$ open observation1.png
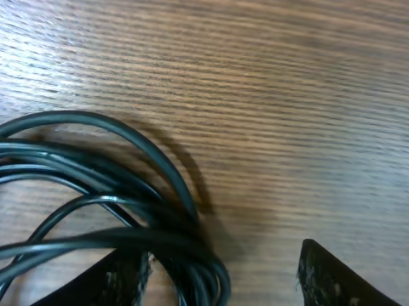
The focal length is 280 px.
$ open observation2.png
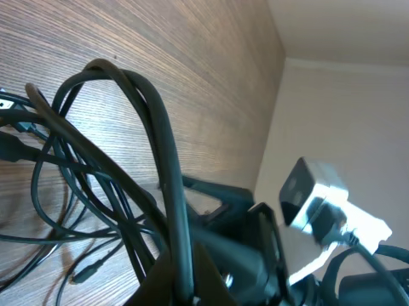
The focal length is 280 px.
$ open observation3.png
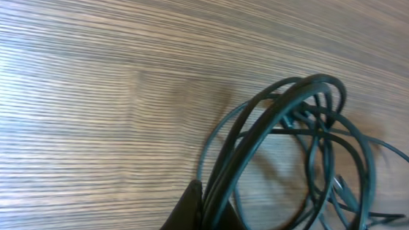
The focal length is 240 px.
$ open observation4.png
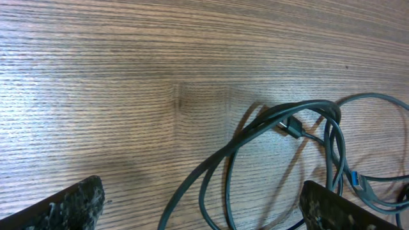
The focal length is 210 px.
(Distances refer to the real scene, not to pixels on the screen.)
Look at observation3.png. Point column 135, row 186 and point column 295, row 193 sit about 15.1 cm from each other.
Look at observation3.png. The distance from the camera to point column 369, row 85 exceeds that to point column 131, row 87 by 9.4 cm.
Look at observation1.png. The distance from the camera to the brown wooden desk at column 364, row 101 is 9.9 cm.
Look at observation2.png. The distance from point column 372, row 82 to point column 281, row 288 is 87.1 cm.
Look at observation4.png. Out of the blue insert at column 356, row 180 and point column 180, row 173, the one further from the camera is the blue insert at column 356, row 180.
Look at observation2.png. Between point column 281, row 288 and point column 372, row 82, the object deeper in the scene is point column 372, row 82.
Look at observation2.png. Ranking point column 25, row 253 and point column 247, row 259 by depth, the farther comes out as point column 25, row 253.
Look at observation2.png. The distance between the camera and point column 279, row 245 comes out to 19.9 cm.
